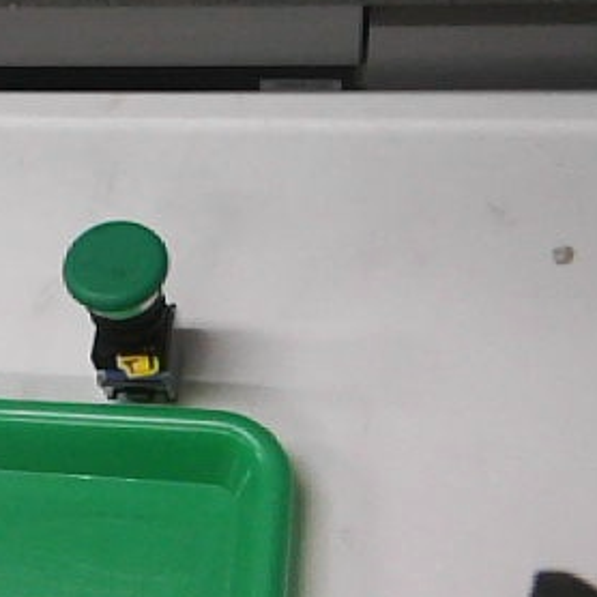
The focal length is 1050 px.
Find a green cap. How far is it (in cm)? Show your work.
Pixel: (114, 260)
Opposite edges: (65, 269), (166, 269)
Apparent span = 166 - 65 = 101 px
Actual span: about 3.6 cm
Distance = focal length * actual span / apparent span = 1050 * 3.6 / 101 = 37.4 cm
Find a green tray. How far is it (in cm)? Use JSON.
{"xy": [39, 589], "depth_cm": 39.5}
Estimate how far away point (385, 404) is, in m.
0.42
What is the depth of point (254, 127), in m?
0.50
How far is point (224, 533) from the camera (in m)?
0.40
